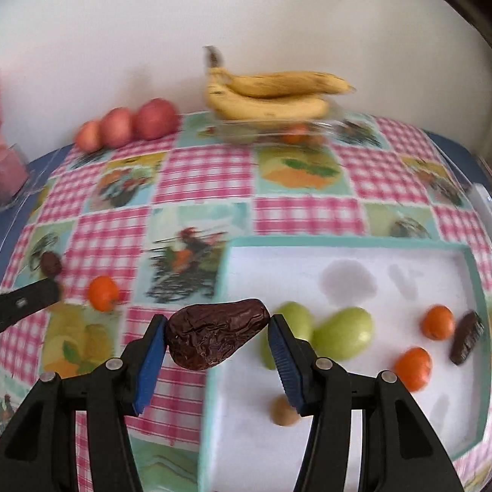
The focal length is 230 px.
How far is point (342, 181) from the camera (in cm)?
23.9
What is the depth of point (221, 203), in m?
0.253
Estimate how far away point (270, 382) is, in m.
0.164
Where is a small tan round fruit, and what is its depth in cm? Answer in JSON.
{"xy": [284, 411], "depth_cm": 13.1}
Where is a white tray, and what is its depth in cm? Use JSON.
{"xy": [225, 265], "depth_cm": 19.0}
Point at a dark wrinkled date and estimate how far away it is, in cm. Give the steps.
Location: (215, 337)
Endpoints: (167, 348), (268, 311)
Apparent size = √((268 − 167)² + (348 − 311)²) = 108 px
Actual size ≈ 5.3 cm
Distance from the camera = focal length × actual size / apparent size = 230 × 5.3 / 108 = 11.3 cm
